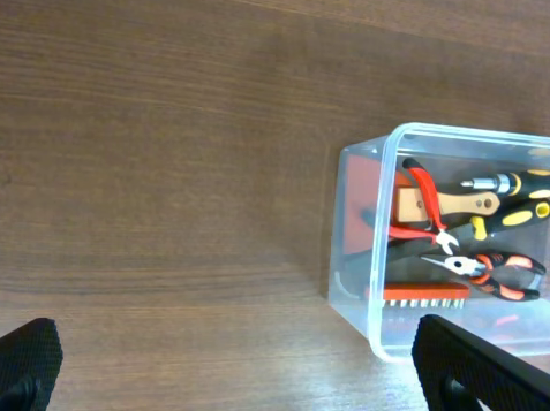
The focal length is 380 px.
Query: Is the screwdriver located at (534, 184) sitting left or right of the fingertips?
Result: Right.
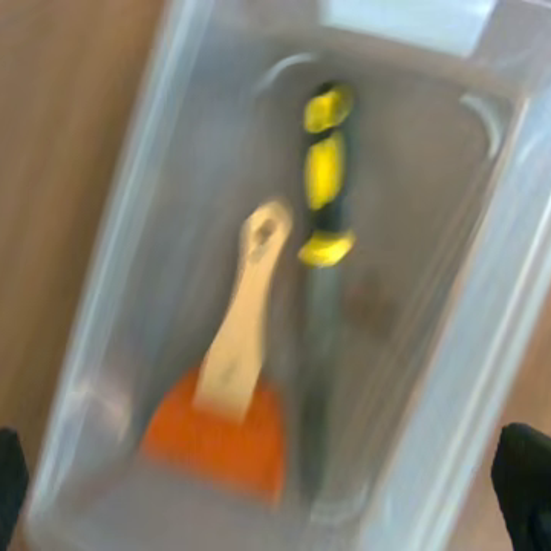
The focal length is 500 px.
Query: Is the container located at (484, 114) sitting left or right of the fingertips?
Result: Right.
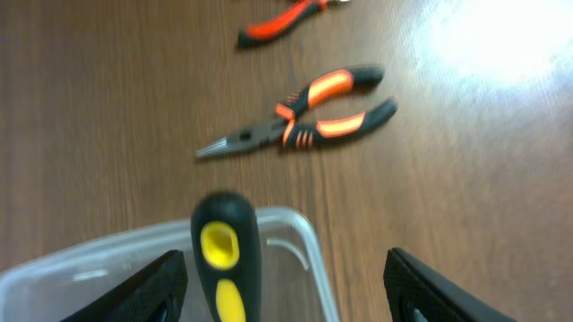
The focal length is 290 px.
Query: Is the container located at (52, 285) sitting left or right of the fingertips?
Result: Left.
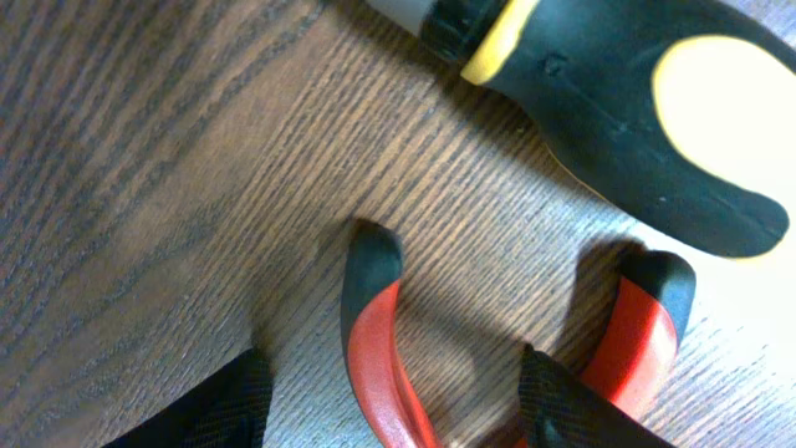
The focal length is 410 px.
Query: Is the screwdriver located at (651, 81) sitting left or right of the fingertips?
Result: Right.
